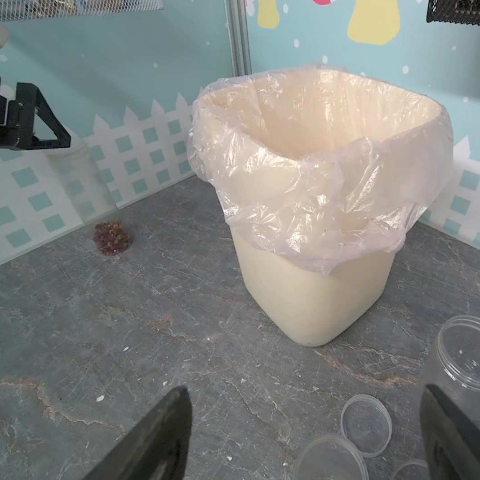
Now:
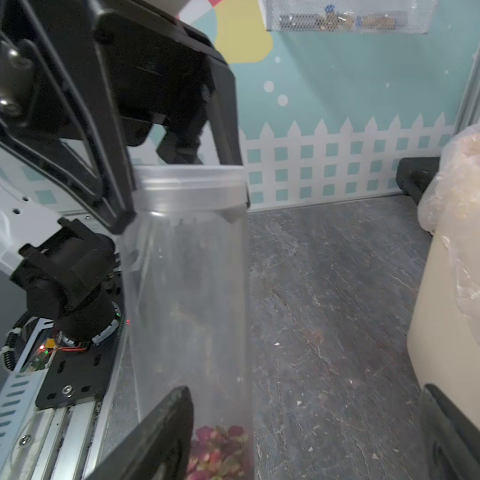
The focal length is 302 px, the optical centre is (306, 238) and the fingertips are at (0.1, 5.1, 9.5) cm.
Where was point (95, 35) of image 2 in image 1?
out of view
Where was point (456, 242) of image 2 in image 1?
[215, 178]
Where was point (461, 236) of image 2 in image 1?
[216, 173]
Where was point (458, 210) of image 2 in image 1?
[209, 154]
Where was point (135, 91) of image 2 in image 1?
out of view
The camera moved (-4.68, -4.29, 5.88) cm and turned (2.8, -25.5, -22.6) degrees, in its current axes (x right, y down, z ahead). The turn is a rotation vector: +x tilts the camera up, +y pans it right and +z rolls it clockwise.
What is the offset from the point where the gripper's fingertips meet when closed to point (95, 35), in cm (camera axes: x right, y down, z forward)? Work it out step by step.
Same point in image 1: out of view, so can't triangulate
Estimated depth ≈ 12.3 cm
Right of the camera ≈ -8.6 cm
Down from the camera ≈ -7.7 cm
From the fingertips = (right, down, depth) − fingertips = (-8.6, -7.7, 12.3) − (0.1, 5.1, 9.5) = (-8.7, -12.8, 2.8) cm
Would the fingertips close on that exact spot? no
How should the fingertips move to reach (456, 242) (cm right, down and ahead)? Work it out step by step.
Same point in image 1: (215, 178)
Lens distortion: small
With the camera's turn undone = (215, 178) rotated by (-2.8, 25.5, 22.6) degrees = (376, 191)
Disparity in x = 376 − 456 = -80 px
Pixels from centre = 376 − 306 = 70 px
Depth = (focal length × move right − pixels from centre × move ahead) ÷ disparity = (302 × (-4.68) − 70 × 5.88) ÷ (-80) = (-1413.36 − 411.6) ÷ (-80) = -1824.96 ÷ (-80) = 22.8 cm
Right of the camera = (x − centre x) × depth ÷ focal length = (456 − 306) × 22.8 ÷ 302 = 11.3 cm
Down from the camera = (y − centre y) × depth ÷ focal length = (242 − 238) × 22.8 ÷ 302 = 0.3 cm
From the fingertips = (right, down, depth) − fingertips = (11.3, 0.3, 22.8) − (0.1, 5.1, 9.5) = (11.2, -4.8, 13.3) cm
Would the fingertips close on that exact spot? no
